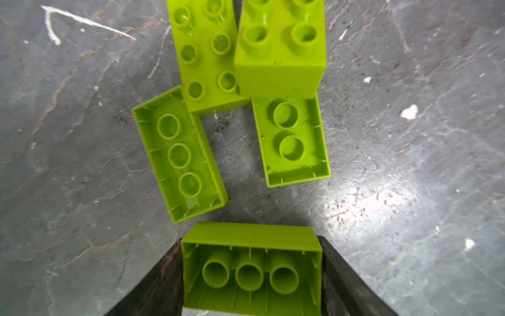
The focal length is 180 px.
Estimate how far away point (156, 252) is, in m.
0.116
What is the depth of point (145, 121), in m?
0.098
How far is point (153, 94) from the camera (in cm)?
11.0
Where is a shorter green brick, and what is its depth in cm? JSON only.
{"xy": [288, 117], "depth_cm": 9.3}
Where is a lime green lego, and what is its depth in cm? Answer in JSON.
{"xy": [204, 24], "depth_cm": 8.3}
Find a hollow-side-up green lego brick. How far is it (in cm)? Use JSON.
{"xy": [172, 133], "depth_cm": 9.9}
